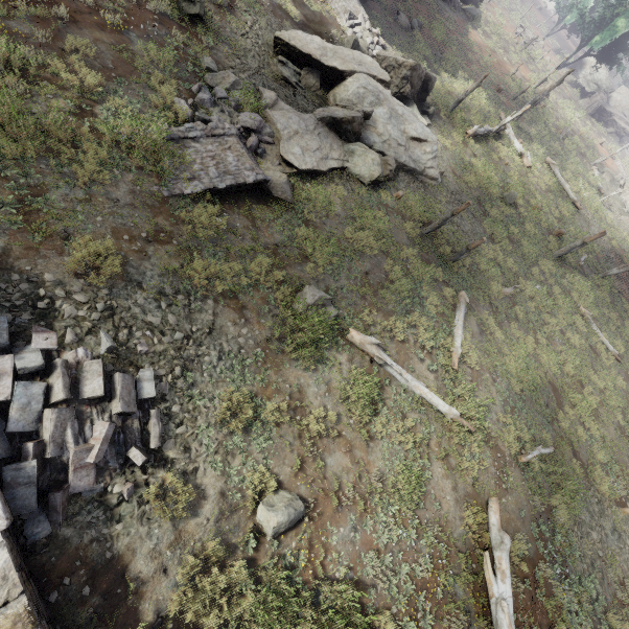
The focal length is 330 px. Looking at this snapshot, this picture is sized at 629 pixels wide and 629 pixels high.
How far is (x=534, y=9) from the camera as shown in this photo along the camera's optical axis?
7185cm

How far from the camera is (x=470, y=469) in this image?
9515 millimetres

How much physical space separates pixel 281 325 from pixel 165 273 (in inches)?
124

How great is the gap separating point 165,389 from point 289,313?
357 cm

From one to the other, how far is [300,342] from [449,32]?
3918 cm

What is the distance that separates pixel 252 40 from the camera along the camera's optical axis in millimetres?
14582

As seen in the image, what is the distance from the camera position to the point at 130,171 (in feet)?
27.4

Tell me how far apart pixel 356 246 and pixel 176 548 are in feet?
31.3

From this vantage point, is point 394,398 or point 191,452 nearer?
point 191,452

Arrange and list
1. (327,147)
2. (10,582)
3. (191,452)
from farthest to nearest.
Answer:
(327,147), (191,452), (10,582)

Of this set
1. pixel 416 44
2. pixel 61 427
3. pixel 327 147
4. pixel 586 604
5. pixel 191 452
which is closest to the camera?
pixel 61 427

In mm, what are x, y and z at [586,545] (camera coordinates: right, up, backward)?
(9298, -7913, -11023)

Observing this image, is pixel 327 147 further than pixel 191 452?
Yes

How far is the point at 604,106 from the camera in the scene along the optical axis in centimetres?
4979

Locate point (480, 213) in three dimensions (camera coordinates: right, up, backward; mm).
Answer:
(9723, 5881, -19519)

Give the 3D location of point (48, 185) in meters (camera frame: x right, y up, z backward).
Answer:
(-5.56, 2.69, -7.20)

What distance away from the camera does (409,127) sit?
16301 mm

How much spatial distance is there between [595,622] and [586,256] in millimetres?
23741

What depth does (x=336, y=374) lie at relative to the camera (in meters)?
9.22

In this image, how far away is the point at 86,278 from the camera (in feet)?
21.9

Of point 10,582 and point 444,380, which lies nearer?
point 10,582

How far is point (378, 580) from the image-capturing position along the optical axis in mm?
7152

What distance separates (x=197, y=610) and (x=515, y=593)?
7.90 m
